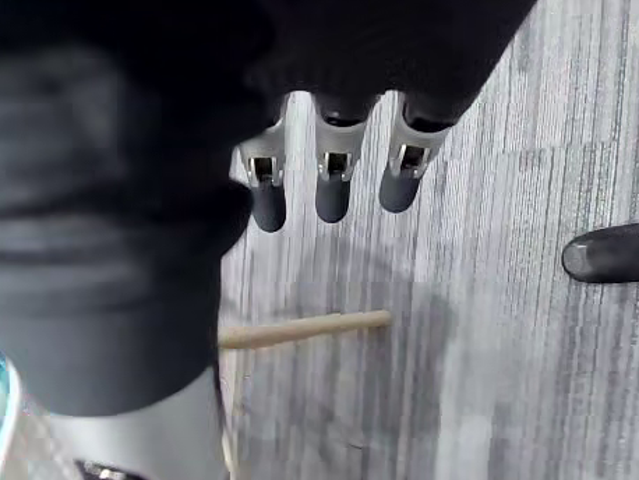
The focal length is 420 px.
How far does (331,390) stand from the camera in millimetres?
751

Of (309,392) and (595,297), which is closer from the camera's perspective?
(595,297)

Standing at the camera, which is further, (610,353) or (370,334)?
(370,334)

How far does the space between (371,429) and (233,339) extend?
378 millimetres

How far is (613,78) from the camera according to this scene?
537 millimetres

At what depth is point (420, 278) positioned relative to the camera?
665 millimetres

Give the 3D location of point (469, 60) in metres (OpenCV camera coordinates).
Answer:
(0.028, -0.034, 0.082)

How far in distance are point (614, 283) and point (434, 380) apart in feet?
0.917

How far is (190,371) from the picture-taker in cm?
6.5

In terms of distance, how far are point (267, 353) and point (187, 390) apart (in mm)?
825

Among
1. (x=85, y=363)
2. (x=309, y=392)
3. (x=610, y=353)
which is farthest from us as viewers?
(x=309, y=392)

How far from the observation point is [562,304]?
0.546m

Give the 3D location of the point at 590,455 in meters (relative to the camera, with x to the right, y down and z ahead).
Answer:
(0.350, 0.278, 0.510)

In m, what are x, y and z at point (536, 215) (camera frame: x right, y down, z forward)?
(0.297, -0.032, 0.574)

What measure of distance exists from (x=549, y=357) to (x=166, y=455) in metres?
0.600

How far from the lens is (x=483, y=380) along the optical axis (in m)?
0.595

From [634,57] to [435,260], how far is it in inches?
13.80

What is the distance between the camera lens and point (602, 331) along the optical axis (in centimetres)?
51.8

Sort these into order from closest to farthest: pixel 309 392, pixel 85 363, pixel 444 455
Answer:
pixel 85 363
pixel 444 455
pixel 309 392

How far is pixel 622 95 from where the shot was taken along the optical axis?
52.9 centimetres

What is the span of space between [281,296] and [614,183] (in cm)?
57.9

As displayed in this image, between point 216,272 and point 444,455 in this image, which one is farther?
point 444,455

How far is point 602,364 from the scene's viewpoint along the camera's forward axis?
20.23 inches
